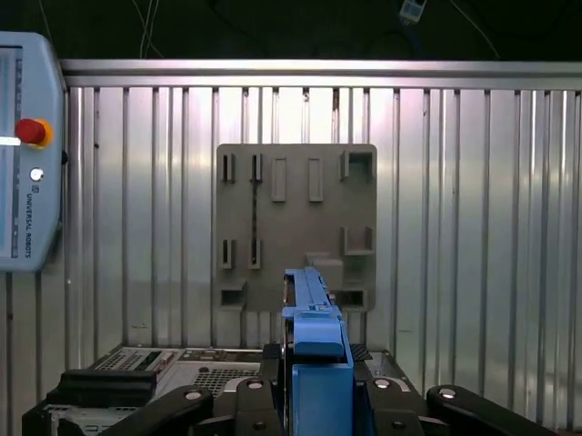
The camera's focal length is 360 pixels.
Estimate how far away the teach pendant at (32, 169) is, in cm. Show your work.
Real size ≈ 29.4 cm
Edge pixels: (32, 33), (32, 272)
Size in pixels = 272 - 33 = 239 px
Distance from the camera = focal length * real size / size in pixels = 360 * 29.4 / 239 = 44.3 cm
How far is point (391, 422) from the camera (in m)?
0.092
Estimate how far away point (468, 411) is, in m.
0.102
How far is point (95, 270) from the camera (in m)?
0.484
